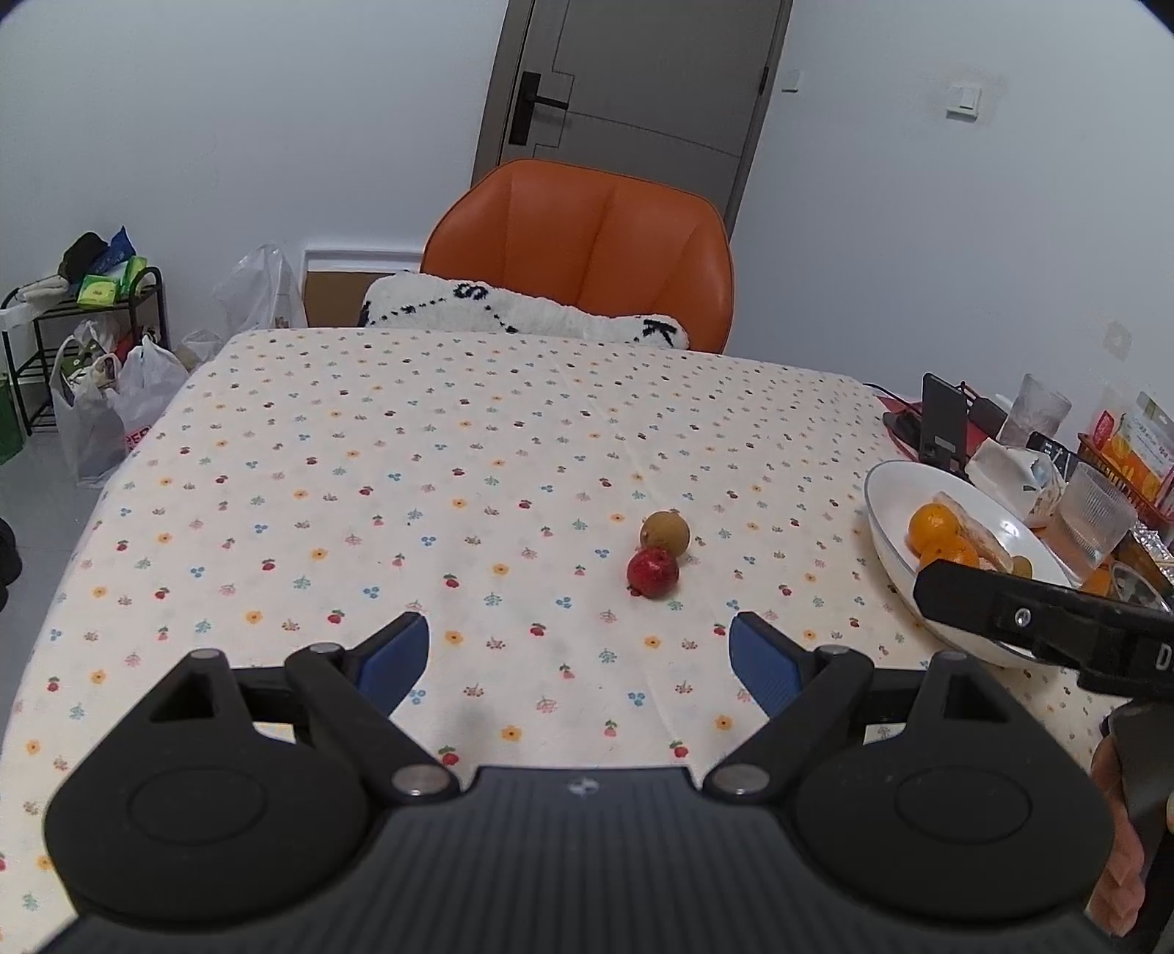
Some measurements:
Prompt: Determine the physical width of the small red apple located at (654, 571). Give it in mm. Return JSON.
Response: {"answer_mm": 24}

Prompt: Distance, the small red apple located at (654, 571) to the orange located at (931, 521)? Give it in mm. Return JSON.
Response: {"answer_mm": 209}

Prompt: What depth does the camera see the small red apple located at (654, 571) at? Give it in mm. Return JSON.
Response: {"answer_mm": 255}

